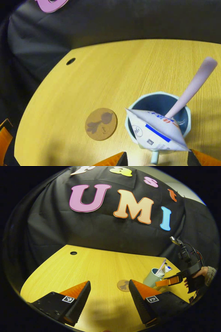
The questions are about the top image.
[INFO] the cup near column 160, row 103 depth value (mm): 146
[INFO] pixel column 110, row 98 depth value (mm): 292
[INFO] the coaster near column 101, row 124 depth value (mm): 246
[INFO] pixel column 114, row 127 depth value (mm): 227
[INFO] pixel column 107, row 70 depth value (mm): 386
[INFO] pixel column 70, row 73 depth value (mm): 488
